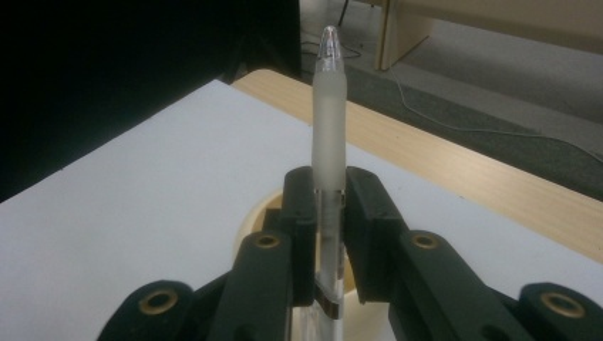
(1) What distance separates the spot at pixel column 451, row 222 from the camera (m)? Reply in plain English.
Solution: 0.295 meters.
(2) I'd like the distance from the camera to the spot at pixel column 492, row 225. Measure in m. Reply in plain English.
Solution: I'd estimate 0.290 meters.
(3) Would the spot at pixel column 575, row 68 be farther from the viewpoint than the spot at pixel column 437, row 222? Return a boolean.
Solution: True
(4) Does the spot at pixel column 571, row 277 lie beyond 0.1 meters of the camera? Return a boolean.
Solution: True
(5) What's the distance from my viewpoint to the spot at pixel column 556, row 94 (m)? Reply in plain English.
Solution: Approximately 1.495 meters.
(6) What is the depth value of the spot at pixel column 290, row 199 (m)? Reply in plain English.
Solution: Close to 0.082 meters.
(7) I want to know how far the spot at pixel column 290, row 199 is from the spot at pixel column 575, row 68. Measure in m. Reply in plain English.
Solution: Best guess: 2.199 meters.
